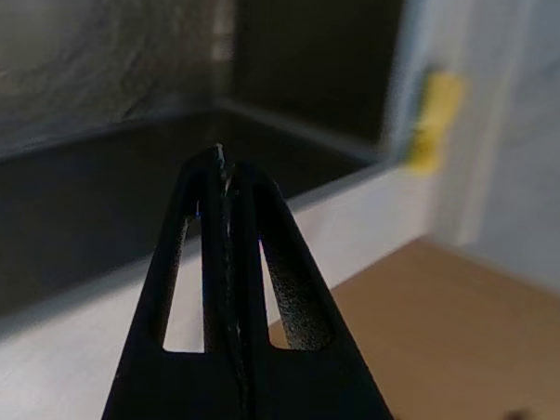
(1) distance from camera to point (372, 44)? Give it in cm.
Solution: About 58.4 cm
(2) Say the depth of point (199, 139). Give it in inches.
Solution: About 23.8 in
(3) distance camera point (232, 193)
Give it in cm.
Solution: About 11.9 cm
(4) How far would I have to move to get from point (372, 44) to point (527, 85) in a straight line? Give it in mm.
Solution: About 174 mm
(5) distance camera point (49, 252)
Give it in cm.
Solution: About 38.3 cm
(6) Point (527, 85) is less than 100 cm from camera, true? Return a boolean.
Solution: True
